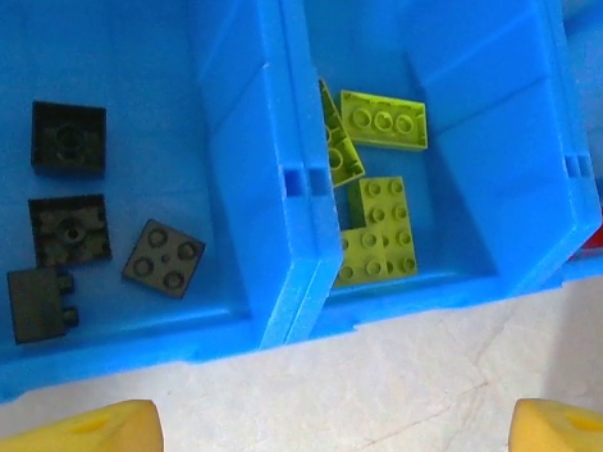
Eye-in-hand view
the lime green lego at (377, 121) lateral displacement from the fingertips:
Right by 30 millimetres
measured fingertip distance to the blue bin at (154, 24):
269 millimetres
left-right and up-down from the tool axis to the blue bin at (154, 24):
Left by 101 millimetres; up by 56 millimetres
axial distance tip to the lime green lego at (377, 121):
259 millimetres
